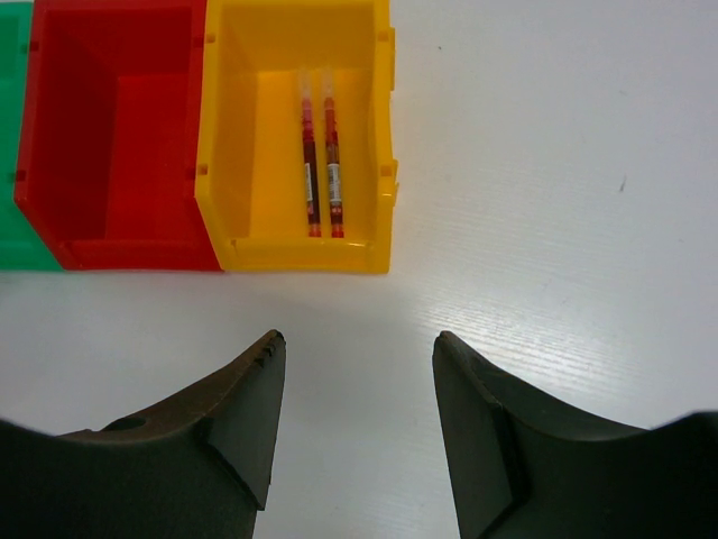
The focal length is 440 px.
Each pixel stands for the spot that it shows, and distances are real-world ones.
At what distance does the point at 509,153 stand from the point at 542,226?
0.203ft

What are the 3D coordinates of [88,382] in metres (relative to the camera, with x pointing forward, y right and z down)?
(0.336, -0.213, 0.084)

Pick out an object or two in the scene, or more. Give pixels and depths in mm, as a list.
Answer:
- red bin (67,147): 307 mm
- yellow bin (304,256): 301 mm

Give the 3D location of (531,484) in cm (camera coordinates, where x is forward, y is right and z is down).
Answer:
(6.3, 2.4, 3.1)

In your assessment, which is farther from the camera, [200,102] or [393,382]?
[393,382]

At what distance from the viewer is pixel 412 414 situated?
31.8cm

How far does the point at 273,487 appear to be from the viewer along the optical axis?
318 mm

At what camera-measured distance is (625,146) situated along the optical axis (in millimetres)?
335

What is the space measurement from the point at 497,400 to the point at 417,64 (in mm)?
330

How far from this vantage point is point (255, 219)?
1.105 feet

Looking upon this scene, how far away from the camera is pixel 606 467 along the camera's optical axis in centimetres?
4.8

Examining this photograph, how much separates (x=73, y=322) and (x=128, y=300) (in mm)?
47

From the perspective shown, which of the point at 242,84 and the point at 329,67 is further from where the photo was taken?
the point at 329,67

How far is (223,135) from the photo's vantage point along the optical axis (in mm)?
286

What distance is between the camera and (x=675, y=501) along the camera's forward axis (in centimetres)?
3.9

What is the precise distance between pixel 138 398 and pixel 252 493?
0.899 ft

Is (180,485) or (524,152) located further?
(524,152)

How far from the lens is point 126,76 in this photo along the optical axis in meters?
0.357
